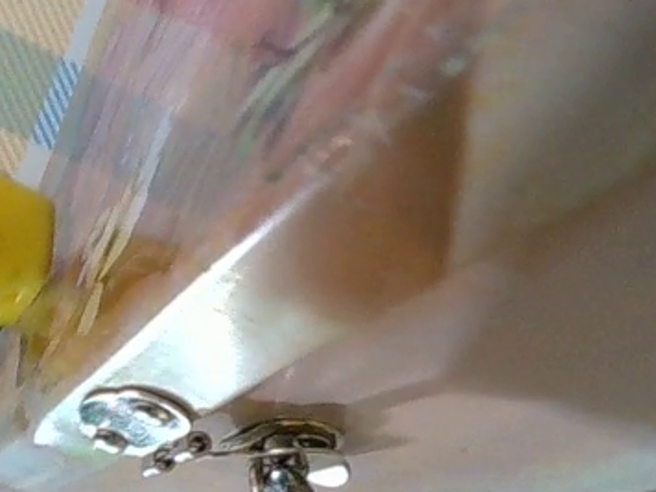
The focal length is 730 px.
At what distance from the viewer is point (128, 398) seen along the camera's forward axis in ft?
0.28

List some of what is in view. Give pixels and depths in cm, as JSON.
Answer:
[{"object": "small silver clasp", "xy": [140, 417], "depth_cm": 8.9}]

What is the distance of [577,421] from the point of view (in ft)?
0.29

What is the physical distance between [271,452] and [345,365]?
27 mm

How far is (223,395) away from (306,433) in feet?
0.05

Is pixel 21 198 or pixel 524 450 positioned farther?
pixel 21 198

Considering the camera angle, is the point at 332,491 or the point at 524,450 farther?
the point at 332,491

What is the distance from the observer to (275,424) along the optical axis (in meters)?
0.10

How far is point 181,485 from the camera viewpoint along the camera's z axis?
0.13 meters

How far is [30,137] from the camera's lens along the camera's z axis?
701 millimetres

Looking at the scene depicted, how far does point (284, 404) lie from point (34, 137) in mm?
683

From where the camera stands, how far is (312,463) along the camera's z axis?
0.336 ft

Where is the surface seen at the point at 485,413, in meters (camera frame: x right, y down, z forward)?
(0.020, 0.021, 0.089)

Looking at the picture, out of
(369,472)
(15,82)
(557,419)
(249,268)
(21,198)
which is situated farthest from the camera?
(15,82)

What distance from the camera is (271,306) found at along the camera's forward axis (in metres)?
0.07

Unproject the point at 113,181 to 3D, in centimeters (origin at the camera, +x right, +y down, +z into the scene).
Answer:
(-3.6, -1.1, 12.1)

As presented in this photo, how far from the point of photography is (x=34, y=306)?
14.0cm

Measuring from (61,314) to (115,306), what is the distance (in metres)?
0.03
